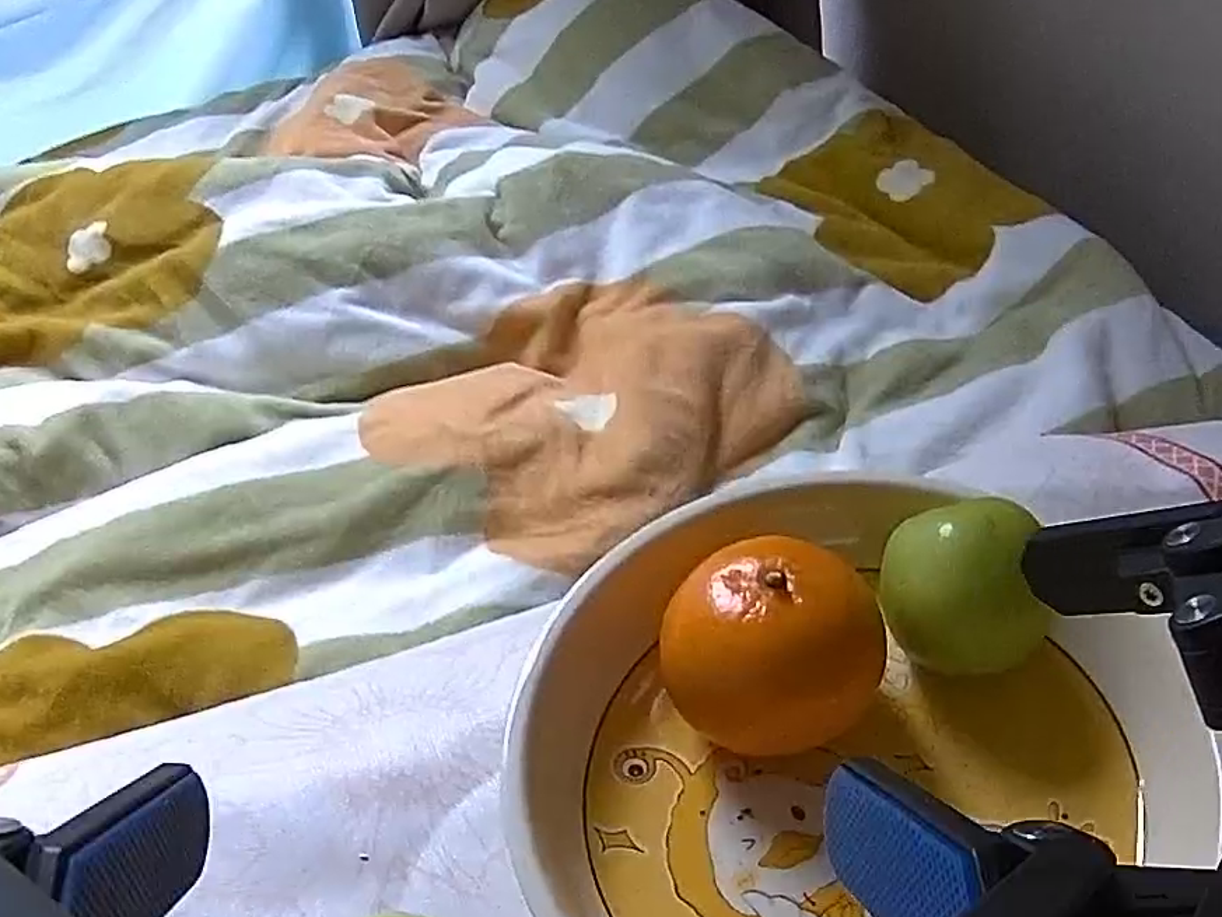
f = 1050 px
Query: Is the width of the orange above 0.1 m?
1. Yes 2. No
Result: 2.
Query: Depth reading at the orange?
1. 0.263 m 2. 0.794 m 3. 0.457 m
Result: 1.
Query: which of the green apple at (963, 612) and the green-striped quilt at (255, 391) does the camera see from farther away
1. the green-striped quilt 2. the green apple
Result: 1.
